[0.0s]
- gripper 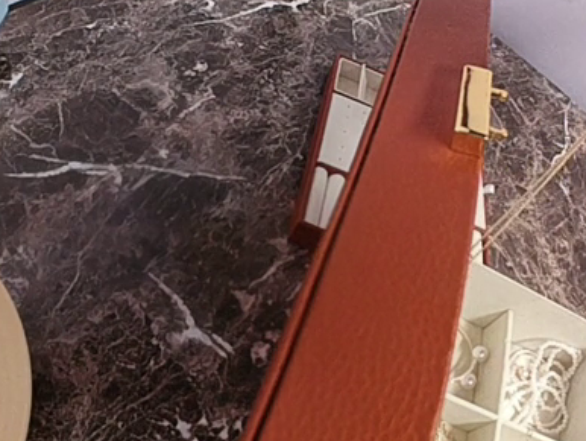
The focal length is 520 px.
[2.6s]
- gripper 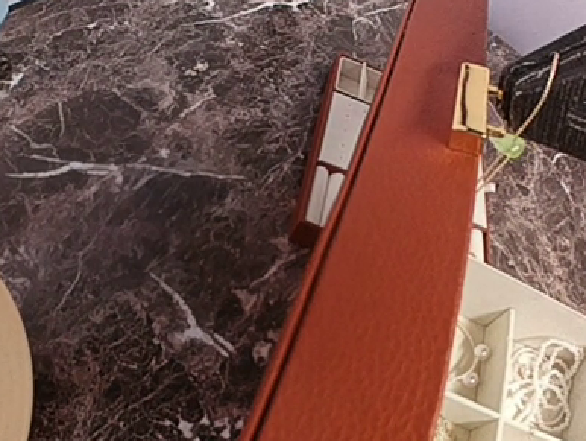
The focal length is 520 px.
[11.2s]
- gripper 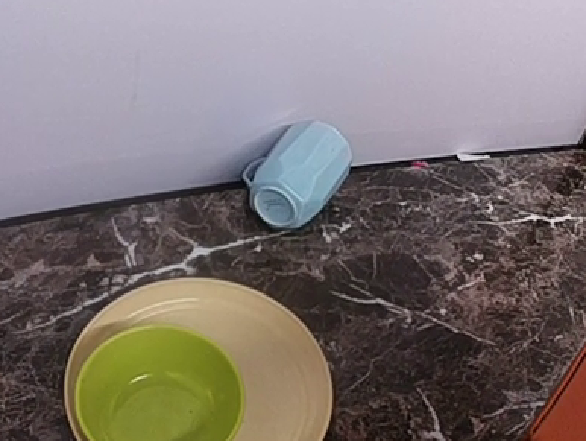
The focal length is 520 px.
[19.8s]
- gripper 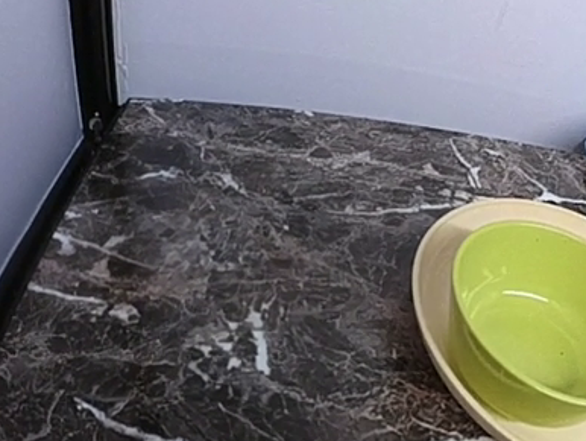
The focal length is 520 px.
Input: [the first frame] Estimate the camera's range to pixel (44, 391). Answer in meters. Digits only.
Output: 0.250
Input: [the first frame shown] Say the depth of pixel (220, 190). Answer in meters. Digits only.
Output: 0.367
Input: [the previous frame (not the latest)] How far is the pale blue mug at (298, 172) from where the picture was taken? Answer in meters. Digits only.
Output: 0.505
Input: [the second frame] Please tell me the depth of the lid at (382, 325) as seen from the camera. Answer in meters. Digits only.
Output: 0.086
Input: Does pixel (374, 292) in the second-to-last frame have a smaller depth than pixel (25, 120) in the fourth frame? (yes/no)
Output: No.
